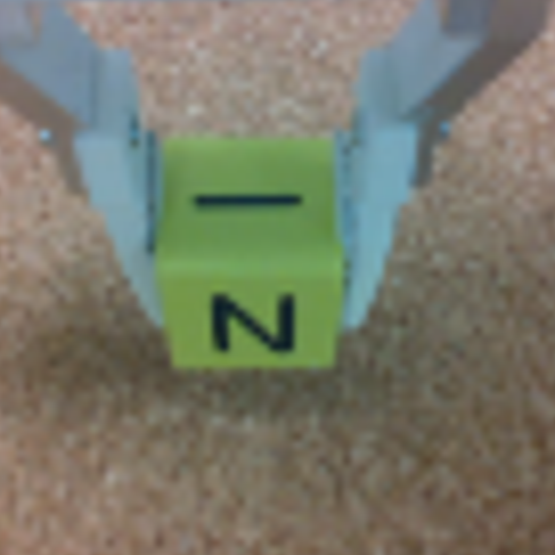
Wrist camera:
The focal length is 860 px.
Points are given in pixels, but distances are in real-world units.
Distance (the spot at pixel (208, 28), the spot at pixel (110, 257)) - 0.092 m
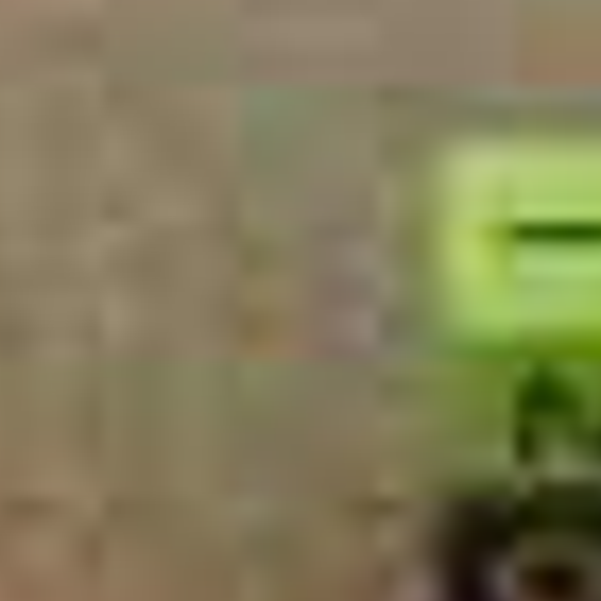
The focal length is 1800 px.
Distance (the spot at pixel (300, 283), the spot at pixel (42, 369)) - 0.048 m
